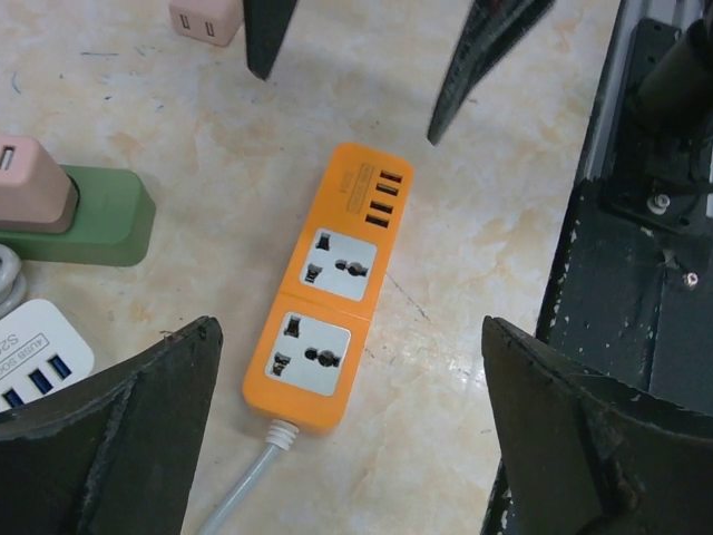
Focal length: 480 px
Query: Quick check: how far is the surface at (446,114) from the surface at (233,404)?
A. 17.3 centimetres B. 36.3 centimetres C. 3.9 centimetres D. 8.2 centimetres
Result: A. 17.3 centimetres
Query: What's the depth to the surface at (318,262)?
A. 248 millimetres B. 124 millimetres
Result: A. 248 millimetres
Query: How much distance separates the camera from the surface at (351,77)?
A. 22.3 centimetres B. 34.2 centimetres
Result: B. 34.2 centimetres
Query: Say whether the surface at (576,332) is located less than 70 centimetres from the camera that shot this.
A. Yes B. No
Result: A. Yes
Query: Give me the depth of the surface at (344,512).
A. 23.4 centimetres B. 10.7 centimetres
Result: A. 23.4 centimetres
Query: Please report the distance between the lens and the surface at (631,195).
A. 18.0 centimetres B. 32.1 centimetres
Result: B. 32.1 centimetres
